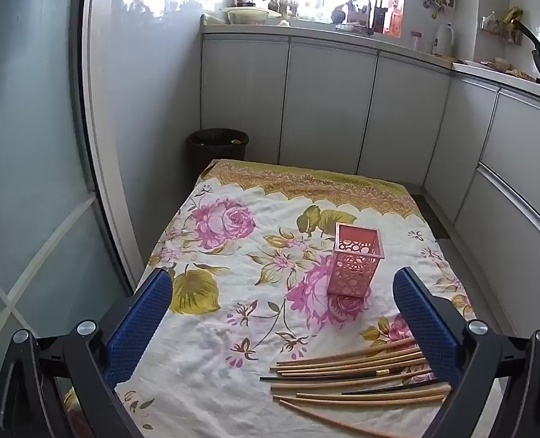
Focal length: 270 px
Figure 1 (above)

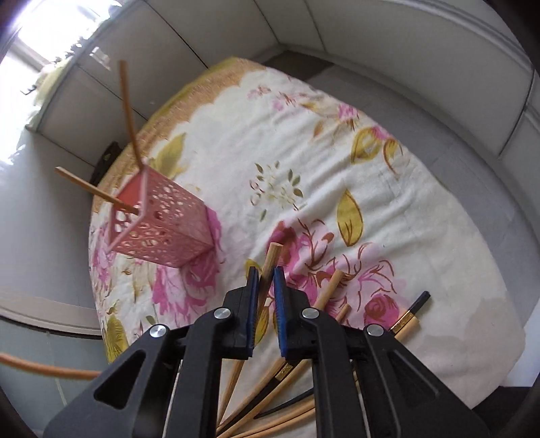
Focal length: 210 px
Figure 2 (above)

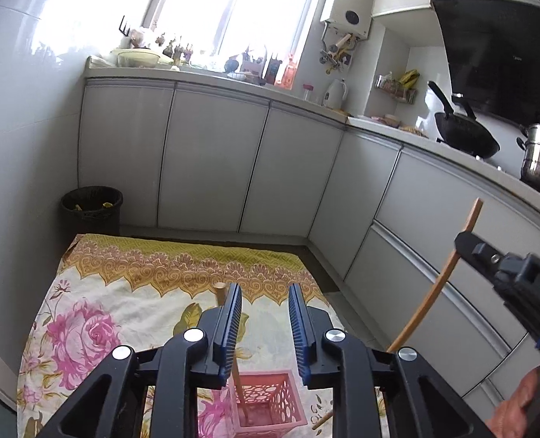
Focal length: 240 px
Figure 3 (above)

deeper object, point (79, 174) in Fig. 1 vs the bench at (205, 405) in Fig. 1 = point (79, 174) in Fig. 1
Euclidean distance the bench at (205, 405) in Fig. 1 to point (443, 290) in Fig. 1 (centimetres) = 46
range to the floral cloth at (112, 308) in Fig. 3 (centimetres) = 33
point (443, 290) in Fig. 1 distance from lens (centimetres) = 44
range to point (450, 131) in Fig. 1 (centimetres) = 103
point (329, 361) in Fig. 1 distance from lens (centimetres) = 34
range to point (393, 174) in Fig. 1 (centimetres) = 131
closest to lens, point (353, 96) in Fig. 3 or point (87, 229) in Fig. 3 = point (87, 229) in Fig. 3
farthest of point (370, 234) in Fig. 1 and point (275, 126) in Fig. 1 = point (275, 126) in Fig. 1
